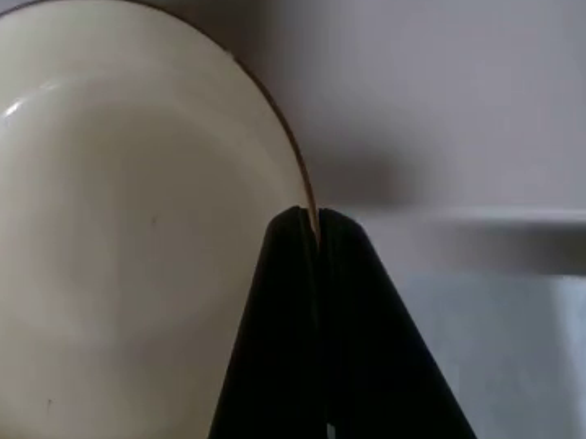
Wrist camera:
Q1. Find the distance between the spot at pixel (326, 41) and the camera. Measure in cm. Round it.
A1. 21 cm from the camera.

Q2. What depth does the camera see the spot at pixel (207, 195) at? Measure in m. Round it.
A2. Somewhere near 0.15 m.

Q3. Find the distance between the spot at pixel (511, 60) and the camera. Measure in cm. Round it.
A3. Its depth is about 19 cm.

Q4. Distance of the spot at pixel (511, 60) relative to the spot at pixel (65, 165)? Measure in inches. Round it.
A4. That's roughly 6 in.

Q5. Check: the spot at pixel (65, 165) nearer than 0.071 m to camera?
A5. No

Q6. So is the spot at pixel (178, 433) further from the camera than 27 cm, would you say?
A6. No

